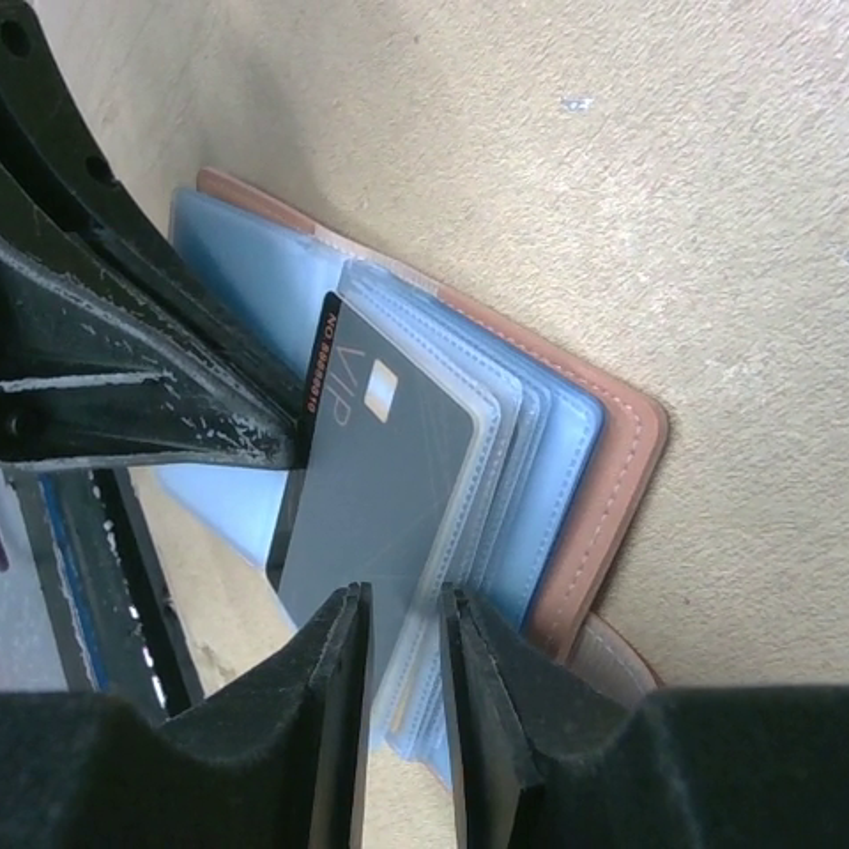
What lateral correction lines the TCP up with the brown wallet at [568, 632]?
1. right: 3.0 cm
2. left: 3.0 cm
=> 1
